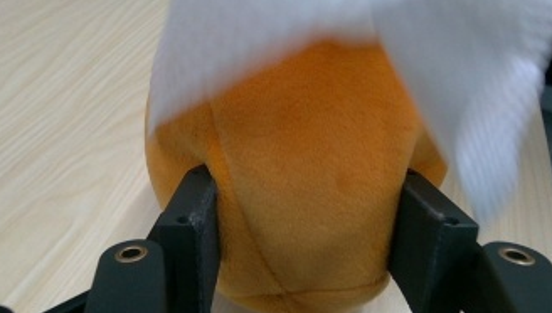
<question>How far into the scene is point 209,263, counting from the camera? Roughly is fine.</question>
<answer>About 3 inches.</answer>
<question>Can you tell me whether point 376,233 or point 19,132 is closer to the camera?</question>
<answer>Point 376,233.</answer>
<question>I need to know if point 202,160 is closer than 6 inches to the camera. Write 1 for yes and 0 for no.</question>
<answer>1</answer>
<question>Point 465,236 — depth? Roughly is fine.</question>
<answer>About 3 inches.</answer>
